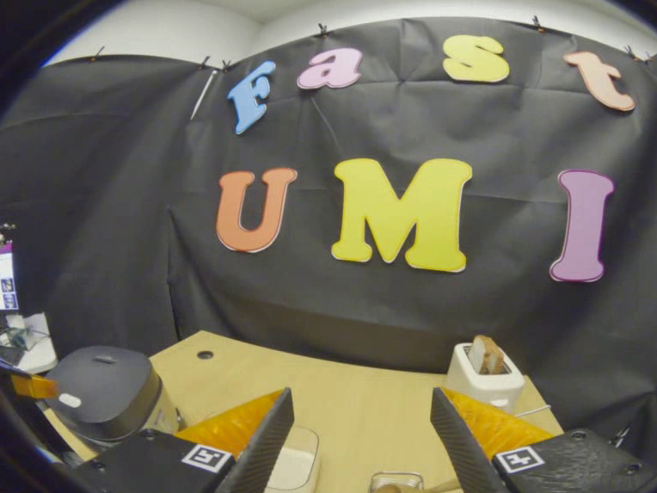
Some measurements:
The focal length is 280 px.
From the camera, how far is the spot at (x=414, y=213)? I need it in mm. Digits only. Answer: 653
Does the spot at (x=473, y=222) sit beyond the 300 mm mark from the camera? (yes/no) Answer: Yes.
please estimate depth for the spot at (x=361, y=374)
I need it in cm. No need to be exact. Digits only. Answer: 69
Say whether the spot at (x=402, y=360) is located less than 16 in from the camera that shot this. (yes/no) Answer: No.
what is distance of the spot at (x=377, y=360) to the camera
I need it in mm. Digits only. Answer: 718
